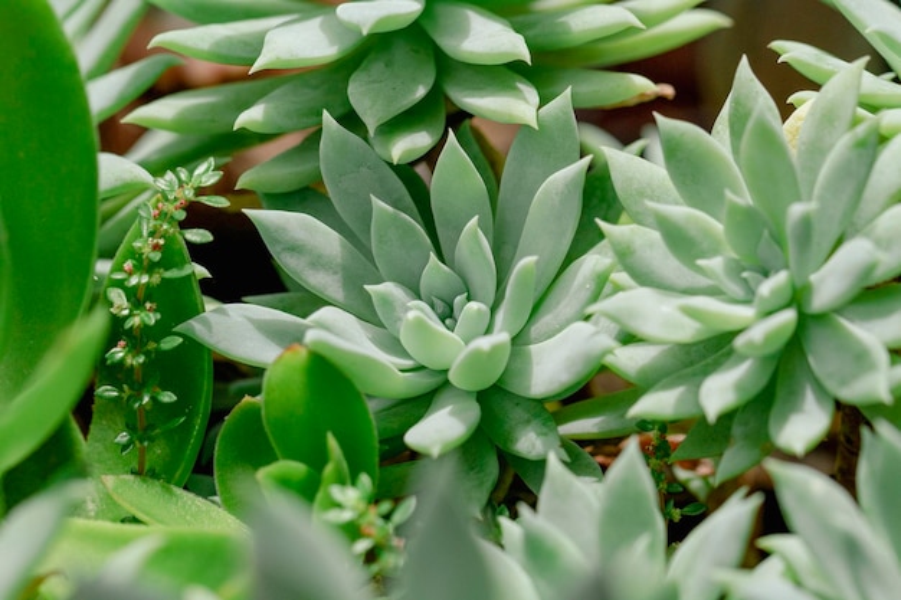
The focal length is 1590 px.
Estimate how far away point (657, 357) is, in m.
0.34
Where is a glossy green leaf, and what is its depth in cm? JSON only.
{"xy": [317, 413], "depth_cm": 33.0}
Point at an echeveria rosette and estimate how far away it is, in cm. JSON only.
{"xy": [442, 289], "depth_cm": 36.9}
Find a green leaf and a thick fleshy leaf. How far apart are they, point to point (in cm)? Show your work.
Green leaf: pixel (169, 504), depth ≈ 34.3 cm
Thick fleshy leaf: pixel (531, 173), depth ≈ 37.4 cm
Difference in the image plane ≈ 10.8 cm
Depth difference = 37.4 - 34.3 = 3.1 cm
Straight-line distance = √(difference in the image plane² + depth difference²) = √(10.8² + 3.1²) = 11.2 cm
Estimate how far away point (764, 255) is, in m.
0.33
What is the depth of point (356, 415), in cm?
33.0
